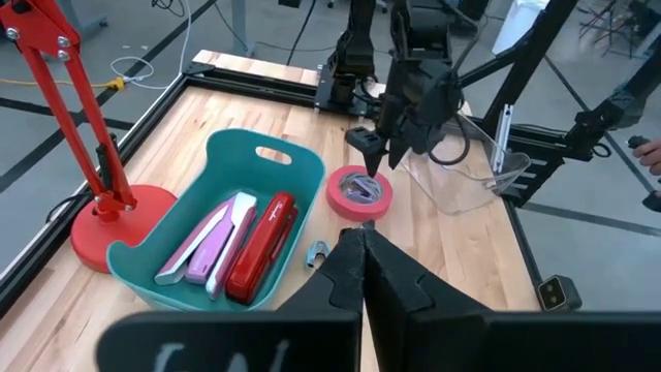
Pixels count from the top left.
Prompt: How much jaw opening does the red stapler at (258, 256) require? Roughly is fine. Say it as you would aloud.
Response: Five centimetres.

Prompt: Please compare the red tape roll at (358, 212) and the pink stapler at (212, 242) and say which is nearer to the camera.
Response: The pink stapler.

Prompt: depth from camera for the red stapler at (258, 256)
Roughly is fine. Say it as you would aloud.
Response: Forty-four centimetres.

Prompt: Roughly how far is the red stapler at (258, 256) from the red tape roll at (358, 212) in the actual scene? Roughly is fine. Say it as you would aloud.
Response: Twenty centimetres.

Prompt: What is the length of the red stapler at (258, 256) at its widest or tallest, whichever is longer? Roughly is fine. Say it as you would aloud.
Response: Seventeen centimetres.

